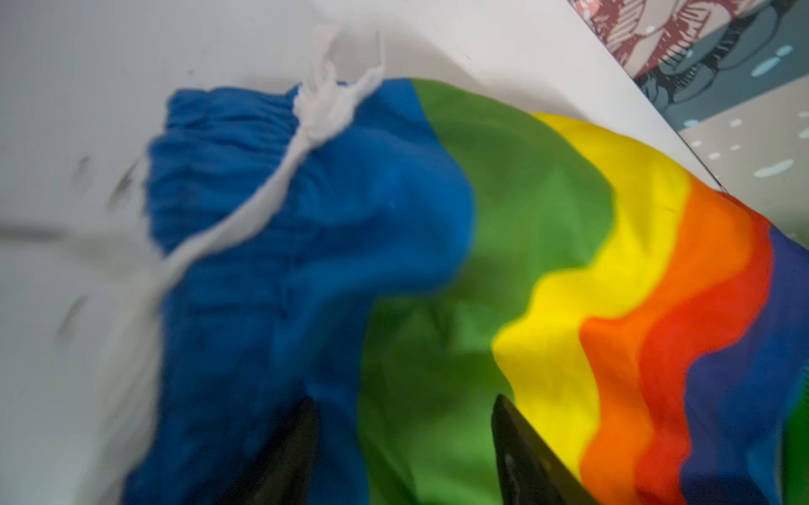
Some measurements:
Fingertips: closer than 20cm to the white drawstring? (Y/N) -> Y
